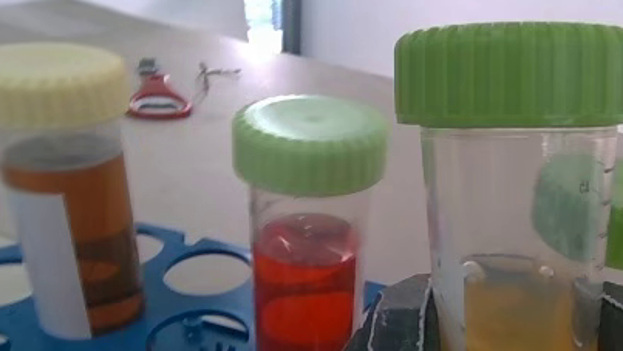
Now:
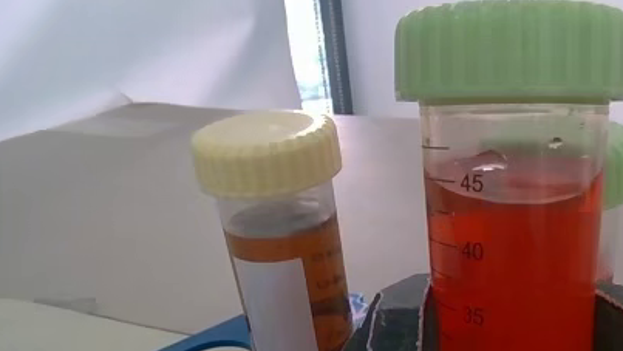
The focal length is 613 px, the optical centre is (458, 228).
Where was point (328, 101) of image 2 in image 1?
[277, 30]
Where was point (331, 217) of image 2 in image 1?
[116, 158]
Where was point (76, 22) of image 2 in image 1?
out of view
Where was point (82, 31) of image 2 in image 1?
out of view
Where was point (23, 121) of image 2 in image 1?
out of view
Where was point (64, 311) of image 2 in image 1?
out of view
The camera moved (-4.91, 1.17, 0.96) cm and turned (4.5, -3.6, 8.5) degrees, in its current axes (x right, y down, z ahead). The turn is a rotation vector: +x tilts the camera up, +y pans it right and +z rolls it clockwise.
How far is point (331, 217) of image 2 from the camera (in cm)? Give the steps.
Match in image 1: (116, 158)
Lens distortion: small
Without the rotation = (116, 158) rotated by (-4.5, 3.6, -8.5) degrees = (163, 254)
Disparity in x = 163 - 331 = -168 px
Pixels from centre = 163 - 458 = -295 px
Depth = (focal length × move right - pixels from centre × move ahead) / disparity = (613 × (-4.91) - (-295) × 0.96) / (-168) = (-3009.83 - (-283.2)) / (-168) = -2726.63 / (-168) = 16.2 cm
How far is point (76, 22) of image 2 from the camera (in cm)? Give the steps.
Match in image 1: out of view, so can't triangulate
Estimated depth ≈ 73.3 cm
